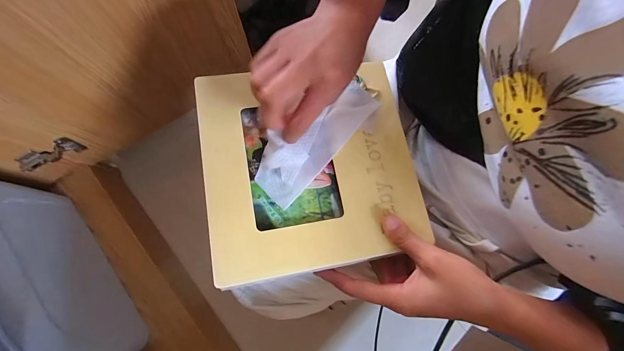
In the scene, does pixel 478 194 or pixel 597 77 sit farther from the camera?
pixel 478 194

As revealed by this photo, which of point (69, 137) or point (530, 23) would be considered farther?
point (69, 137)

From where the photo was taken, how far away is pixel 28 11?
12.26 inches

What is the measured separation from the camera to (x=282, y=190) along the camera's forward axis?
274 mm

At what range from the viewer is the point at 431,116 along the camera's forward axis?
0.327 metres

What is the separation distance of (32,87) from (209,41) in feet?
0.804

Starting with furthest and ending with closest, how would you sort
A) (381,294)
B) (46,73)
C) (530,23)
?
(46,73)
(381,294)
(530,23)

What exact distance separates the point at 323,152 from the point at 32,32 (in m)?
0.358

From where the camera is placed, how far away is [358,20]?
25.5 cm

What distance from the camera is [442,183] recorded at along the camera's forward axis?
12.31 inches

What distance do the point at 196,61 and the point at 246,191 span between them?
1.154 feet

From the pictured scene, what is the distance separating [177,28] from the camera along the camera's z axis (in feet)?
1.425

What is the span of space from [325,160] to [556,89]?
6.88 inches

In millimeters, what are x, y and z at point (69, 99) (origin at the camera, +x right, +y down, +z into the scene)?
(-357, -112, 432)

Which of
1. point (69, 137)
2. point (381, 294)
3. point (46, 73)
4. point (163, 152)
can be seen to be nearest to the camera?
point (381, 294)

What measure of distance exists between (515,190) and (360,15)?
190 millimetres

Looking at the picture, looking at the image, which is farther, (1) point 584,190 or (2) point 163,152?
(2) point 163,152

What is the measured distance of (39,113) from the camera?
42.4cm

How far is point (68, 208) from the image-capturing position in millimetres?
525

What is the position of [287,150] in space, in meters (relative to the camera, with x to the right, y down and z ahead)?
(-0.022, -0.023, 0.271)

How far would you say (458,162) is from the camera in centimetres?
30.6

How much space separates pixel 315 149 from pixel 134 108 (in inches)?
16.12

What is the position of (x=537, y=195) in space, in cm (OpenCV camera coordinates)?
(15.2, 1.3, 19.7)
